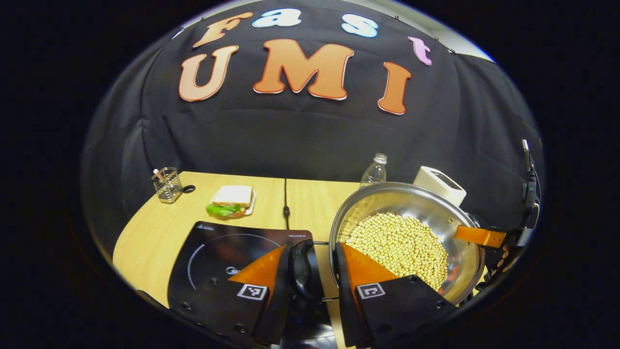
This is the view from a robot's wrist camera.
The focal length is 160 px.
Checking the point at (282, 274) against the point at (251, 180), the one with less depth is the point at (282, 274).
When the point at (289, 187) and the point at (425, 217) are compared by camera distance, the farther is the point at (289, 187).
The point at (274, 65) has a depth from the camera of 43.4cm.
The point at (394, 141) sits 64.0cm from the camera.
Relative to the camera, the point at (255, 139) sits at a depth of 58.6cm.
